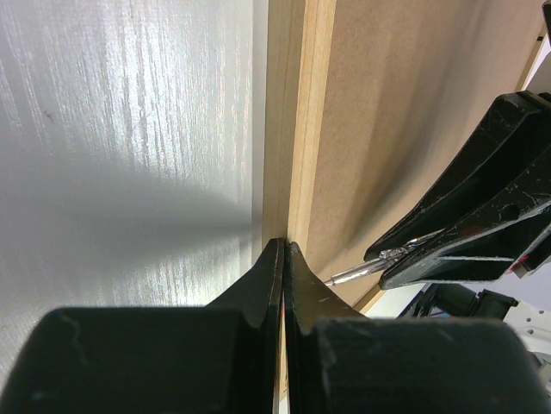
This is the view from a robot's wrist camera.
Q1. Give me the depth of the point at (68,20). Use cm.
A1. 6.9 cm.

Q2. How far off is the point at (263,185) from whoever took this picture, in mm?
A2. 135 mm.

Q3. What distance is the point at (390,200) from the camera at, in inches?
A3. 9.7 in.

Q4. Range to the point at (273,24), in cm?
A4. 10.3 cm.

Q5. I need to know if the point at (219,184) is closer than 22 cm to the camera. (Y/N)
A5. Y.

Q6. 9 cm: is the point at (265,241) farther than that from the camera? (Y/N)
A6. Y.

